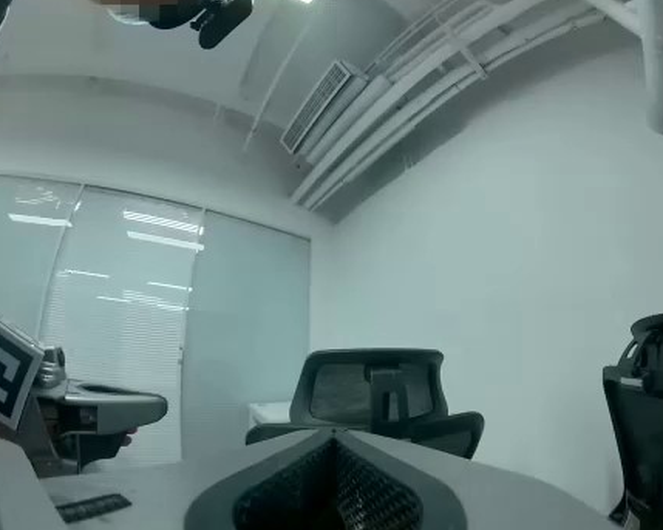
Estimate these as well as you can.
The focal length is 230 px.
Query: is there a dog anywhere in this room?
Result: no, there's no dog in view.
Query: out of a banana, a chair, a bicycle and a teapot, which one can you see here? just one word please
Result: chair
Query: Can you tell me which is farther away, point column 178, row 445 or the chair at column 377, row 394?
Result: Point column 178, row 445
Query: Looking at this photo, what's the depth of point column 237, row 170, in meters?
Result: 2.26 metres
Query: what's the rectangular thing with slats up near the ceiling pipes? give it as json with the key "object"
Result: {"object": "air vent"}
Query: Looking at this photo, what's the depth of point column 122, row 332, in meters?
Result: 1.30 metres
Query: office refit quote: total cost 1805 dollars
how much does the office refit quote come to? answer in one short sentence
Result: the quote comes to 1805 dollars.
